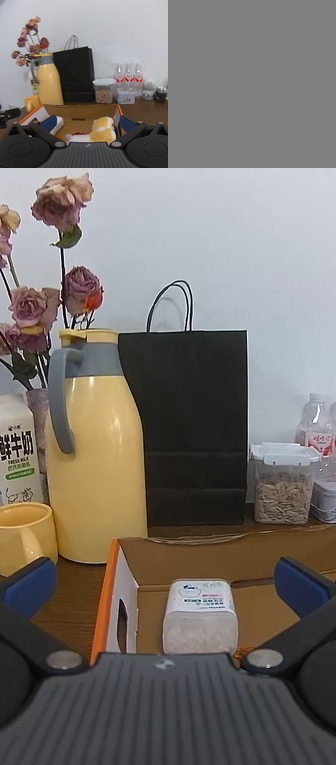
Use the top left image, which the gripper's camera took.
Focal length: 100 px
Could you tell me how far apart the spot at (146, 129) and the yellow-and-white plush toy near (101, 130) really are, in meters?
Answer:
Around 0.131 m, point to point.
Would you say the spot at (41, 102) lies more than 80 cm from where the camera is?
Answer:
Nope.
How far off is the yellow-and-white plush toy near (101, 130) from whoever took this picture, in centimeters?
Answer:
The yellow-and-white plush toy near (101, 130) sits about 18.5 cm away.
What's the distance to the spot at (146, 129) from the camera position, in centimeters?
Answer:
Roughly 7.0 cm from the viewpoint.
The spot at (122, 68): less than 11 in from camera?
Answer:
Nope.
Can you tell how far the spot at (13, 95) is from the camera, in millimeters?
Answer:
968 mm.
